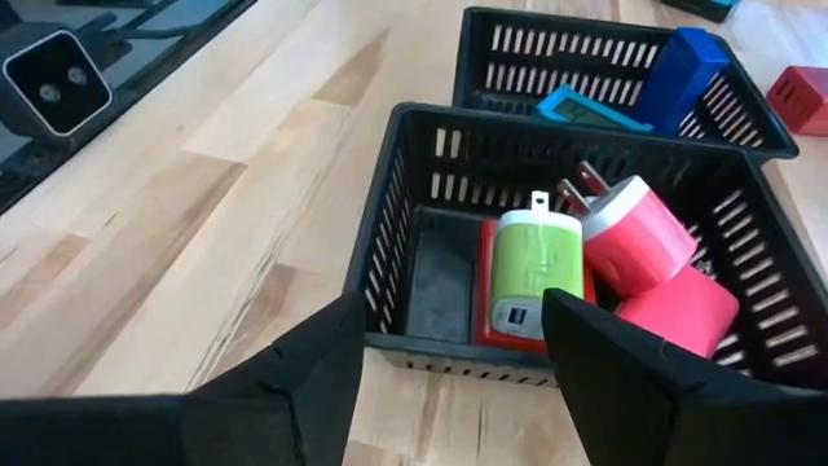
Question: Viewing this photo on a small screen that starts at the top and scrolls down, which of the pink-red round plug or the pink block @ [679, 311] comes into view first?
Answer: The pink-red round plug.

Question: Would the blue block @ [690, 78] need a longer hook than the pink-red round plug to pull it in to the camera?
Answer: Yes.

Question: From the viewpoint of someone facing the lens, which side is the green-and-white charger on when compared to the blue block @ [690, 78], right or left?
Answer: Right.

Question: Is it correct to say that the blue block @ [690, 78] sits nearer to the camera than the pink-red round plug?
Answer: No.

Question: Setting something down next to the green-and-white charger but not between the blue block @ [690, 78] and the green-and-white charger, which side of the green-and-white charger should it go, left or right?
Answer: Left.

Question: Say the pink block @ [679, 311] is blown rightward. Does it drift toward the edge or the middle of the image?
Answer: The edge.

